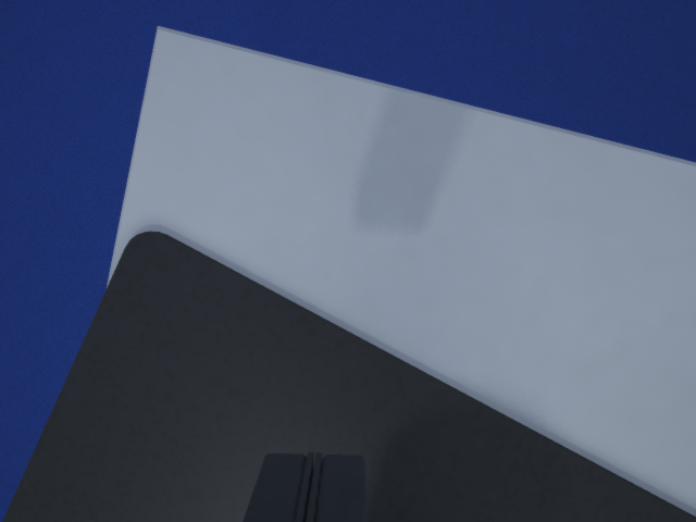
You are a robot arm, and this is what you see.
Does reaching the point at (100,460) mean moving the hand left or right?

In this image, the point at (100,460) sits on the gripper's left.

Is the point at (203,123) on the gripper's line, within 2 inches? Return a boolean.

false

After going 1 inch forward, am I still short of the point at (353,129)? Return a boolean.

true

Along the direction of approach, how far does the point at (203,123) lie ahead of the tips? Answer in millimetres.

Along the gripper's pointing direction, the point at (203,123) lies ahead of the fingertips by 71 millimetres.

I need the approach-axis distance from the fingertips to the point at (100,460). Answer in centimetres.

The fingertips would come level with the point at (100,460) after a forward move of 6.2 centimetres.

